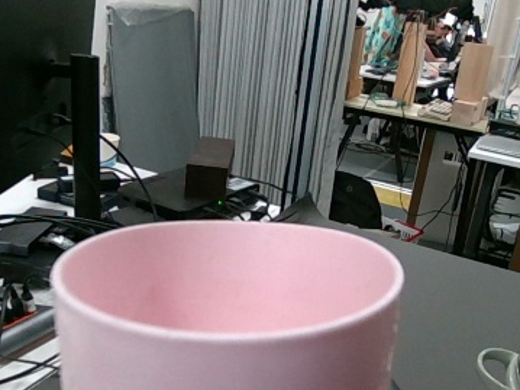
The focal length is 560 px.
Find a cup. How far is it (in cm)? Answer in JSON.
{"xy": [225, 364], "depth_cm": 8.0}
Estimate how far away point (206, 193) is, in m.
1.112
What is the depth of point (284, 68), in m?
2.380
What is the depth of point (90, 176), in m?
0.878
